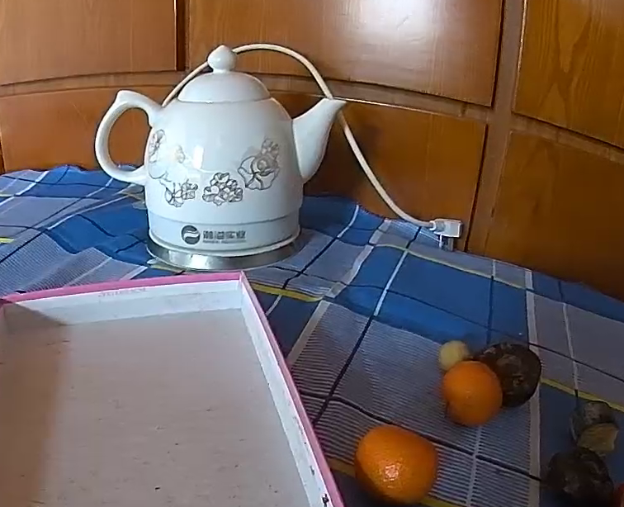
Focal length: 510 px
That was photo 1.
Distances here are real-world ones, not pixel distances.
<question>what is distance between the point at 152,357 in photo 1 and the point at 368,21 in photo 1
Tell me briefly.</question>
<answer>Somewhere around 0.427 meters.</answer>
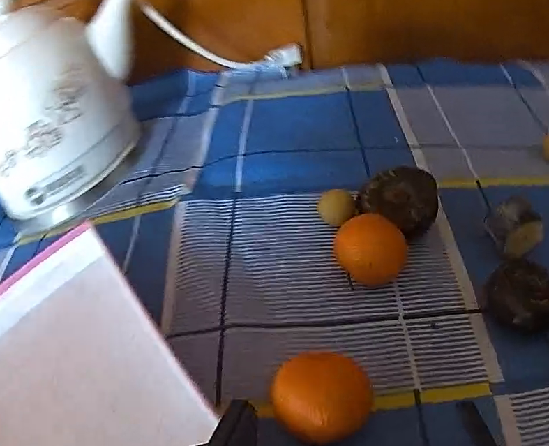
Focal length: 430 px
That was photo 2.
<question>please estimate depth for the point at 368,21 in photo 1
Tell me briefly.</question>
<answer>Looks like 0.525 meters.</answer>
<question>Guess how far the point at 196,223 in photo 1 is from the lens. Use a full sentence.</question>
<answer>The camera is 0.430 meters from the point at 196,223 in photo 1.</answer>
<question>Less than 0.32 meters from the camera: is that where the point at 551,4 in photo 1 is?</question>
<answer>No</answer>
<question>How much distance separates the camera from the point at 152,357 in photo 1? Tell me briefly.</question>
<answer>Approximately 0.311 meters.</answer>
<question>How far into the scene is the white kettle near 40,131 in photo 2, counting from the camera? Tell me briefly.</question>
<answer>That's 0.284 meters.</answer>
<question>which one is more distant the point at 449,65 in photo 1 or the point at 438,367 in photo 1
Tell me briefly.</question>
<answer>That's the point at 449,65 in photo 1.</answer>
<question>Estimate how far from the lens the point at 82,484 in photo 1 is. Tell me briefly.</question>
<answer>0.209 meters.</answer>
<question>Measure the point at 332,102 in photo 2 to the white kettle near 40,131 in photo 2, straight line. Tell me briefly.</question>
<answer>About 0.251 meters, straight-line.</answer>
